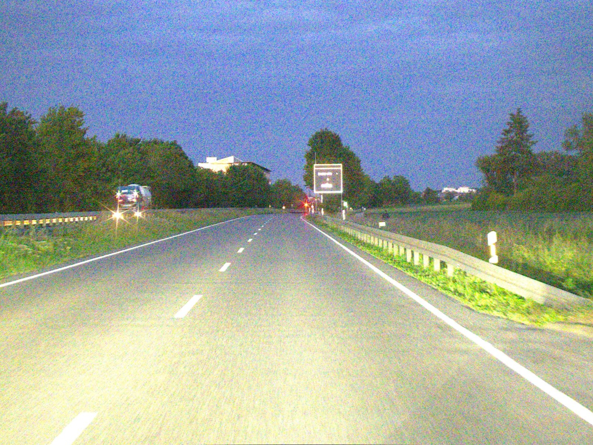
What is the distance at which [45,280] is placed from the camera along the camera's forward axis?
24009 mm

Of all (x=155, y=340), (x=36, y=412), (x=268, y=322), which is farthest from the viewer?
(x=268, y=322)

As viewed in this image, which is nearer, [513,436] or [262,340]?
[513,436]

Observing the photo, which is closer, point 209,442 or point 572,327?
point 209,442

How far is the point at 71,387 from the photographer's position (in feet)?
34.4

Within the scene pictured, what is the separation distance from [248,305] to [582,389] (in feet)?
28.8

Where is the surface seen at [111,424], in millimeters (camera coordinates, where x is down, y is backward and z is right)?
(1373, -8719, -1269)

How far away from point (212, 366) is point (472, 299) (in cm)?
924

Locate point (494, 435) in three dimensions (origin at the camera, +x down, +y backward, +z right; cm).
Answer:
(141, -843, 131)

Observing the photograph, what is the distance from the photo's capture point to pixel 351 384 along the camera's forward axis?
10684mm

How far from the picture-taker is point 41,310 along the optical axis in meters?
17.3

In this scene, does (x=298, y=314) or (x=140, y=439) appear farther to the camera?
(x=298, y=314)

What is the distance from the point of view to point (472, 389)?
1042 cm

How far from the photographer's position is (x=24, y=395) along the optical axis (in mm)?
9820

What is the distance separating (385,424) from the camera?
8676mm

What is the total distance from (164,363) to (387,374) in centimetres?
216

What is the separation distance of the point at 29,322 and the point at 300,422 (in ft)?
25.2

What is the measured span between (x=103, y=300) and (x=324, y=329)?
17.1 ft

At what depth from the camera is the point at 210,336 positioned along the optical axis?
14463mm

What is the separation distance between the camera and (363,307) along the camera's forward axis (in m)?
18.5

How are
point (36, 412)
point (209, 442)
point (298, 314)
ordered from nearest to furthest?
point (209, 442) → point (36, 412) → point (298, 314)

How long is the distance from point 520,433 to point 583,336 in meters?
6.38

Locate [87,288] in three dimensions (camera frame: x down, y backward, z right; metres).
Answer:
(1.12, -21.67, -3.57)
